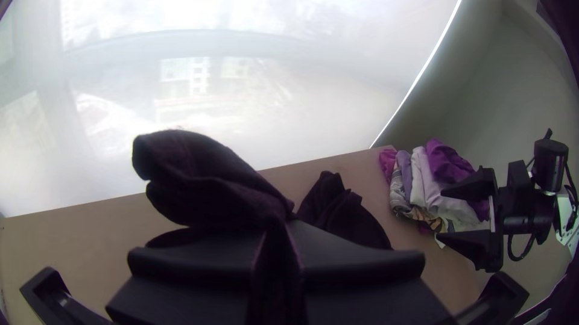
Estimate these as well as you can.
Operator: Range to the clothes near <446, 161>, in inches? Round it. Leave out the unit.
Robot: 15
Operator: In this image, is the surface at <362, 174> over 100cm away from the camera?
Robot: no
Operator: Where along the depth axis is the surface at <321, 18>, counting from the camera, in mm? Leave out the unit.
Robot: 434
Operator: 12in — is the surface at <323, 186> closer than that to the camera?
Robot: no
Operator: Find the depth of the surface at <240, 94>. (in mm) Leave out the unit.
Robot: 544
